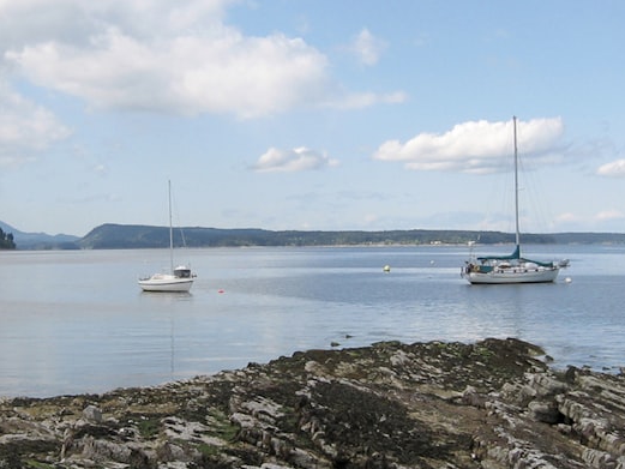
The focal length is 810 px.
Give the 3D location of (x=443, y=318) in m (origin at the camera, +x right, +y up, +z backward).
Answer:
(11.01, -7.17, -69.21)

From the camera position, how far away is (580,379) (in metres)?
28.1

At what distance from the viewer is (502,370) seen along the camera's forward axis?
33.2m

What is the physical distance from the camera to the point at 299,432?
53.1ft

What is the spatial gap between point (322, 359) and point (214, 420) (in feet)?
50.0

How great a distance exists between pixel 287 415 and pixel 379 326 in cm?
4306

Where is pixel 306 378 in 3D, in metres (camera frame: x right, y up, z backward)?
(-0.19, -4.16, -23.33)

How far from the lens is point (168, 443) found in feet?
44.3

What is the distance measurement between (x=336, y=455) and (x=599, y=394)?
46.0 feet

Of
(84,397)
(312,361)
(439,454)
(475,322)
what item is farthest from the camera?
(475,322)

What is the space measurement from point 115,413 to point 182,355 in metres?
25.3

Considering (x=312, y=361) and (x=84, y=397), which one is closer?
(x=84, y=397)

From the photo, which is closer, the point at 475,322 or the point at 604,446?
the point at 604,446

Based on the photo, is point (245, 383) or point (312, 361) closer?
point (245, 383)

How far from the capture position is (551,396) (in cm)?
2446

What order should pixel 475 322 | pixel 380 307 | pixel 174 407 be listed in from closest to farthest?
pixel 174 407, pixel 475 322, pixel 380 307

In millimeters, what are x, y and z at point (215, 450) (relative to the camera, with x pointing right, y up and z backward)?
(-1725, -3827, -14241)

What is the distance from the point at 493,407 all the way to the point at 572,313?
55.2 metres

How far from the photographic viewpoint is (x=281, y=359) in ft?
111

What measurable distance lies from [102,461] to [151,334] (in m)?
43.1

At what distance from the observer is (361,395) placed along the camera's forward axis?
20427mm

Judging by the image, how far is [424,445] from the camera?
653 inches

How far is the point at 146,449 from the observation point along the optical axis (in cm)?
1343
